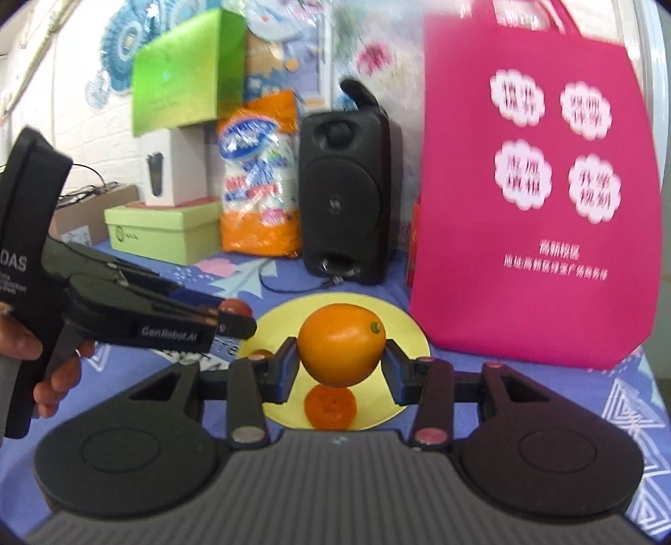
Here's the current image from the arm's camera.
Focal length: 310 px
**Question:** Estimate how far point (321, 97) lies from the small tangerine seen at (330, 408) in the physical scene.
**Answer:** about 0.462 metres

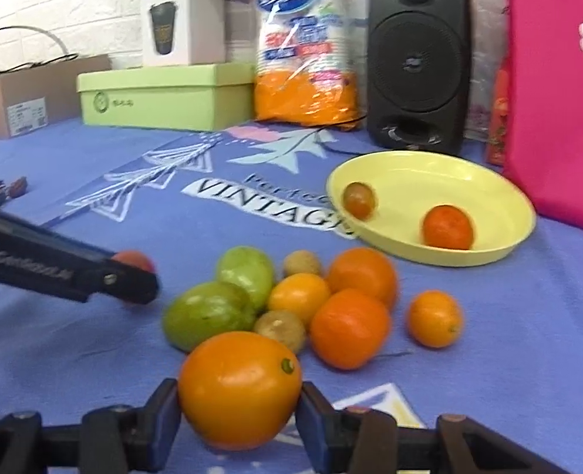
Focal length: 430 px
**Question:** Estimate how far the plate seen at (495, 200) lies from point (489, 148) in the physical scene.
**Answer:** about 0.118 metres

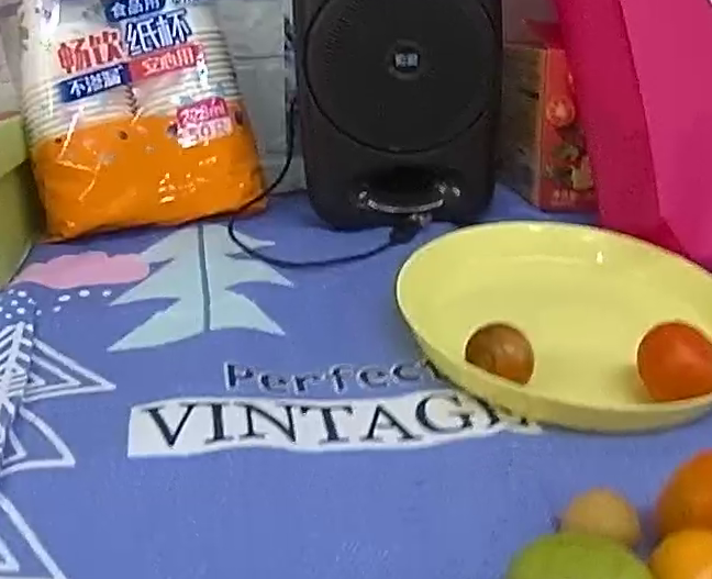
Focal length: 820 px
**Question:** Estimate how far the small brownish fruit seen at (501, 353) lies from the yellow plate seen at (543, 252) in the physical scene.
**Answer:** about 0.152 metres

